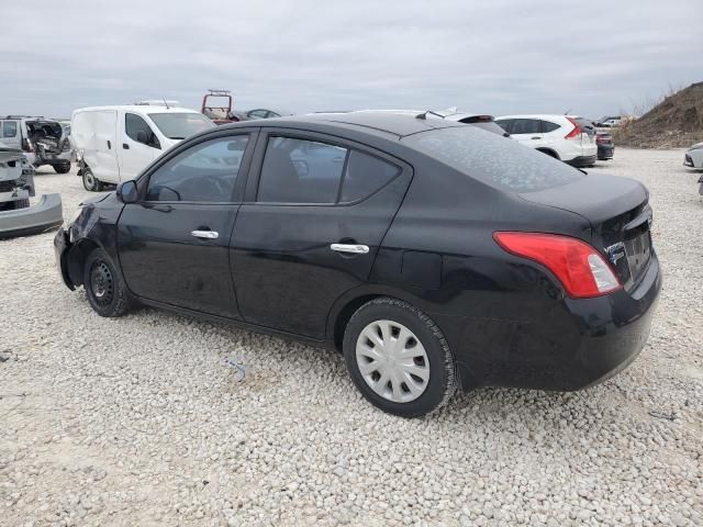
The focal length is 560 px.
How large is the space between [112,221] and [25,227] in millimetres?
4544

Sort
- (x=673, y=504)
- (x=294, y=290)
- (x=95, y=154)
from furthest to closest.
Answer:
(x=95, y=154) > (x=294, y=290) > (x=673, y=504)

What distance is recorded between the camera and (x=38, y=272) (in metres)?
6.02

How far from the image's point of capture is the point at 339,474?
102 inches

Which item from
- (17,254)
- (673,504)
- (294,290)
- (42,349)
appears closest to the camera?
(673,504)

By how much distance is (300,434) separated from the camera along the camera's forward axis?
9.55 ft

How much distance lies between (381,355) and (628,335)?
118 cm

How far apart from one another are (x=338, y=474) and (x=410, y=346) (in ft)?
2.34

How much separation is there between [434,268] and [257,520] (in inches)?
52.9

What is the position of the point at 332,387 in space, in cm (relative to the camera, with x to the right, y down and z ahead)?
(-12, 75, 337)

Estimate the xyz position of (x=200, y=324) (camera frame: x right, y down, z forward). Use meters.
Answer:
(-1.18, 0.48, 4.35)

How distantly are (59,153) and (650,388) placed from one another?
17.7 m

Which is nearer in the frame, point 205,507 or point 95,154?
point 205,507

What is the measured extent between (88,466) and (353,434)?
1291 mm

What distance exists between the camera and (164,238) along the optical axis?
3787 mm

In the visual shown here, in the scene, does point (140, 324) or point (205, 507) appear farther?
point (140, 324)

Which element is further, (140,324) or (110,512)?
(140,324)

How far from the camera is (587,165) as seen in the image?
15398 mm

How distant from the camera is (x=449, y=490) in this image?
97.2 inches

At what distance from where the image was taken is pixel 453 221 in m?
2.63

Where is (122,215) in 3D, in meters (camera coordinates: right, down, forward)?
(-1.69, -0.35, 4.11)

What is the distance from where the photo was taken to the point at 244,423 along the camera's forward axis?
118 inches

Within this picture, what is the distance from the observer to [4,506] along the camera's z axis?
2408mm
